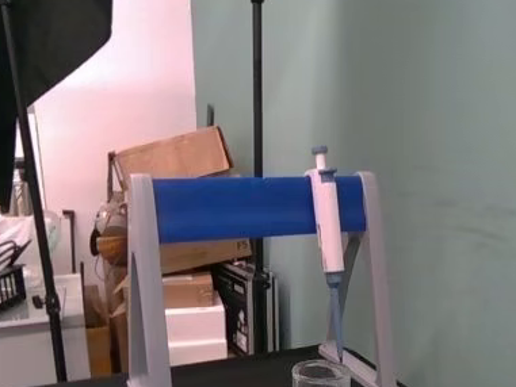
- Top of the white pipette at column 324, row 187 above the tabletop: 271 millimetres
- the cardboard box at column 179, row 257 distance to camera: 1834 millimetres
